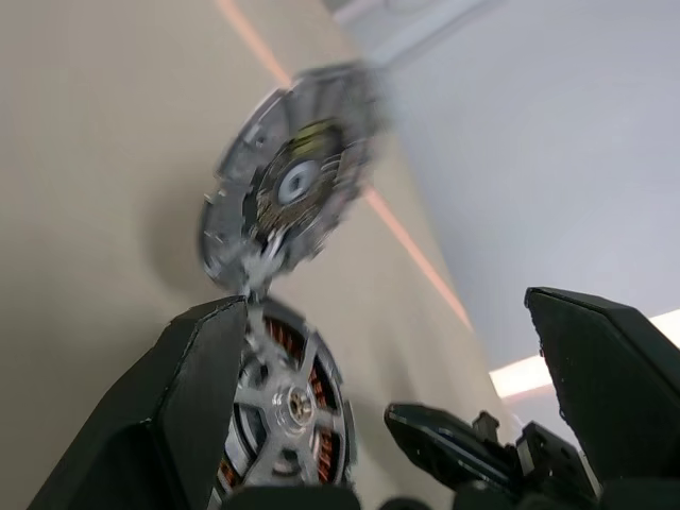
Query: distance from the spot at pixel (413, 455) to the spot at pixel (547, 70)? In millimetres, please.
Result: 845 mm
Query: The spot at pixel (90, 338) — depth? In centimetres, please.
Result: 12 cm
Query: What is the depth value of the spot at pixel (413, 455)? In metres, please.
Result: 0.23 m
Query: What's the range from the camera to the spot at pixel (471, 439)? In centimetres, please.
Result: 22 cm
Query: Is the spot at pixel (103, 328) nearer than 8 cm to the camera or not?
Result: no
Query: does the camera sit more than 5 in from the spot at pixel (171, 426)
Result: no
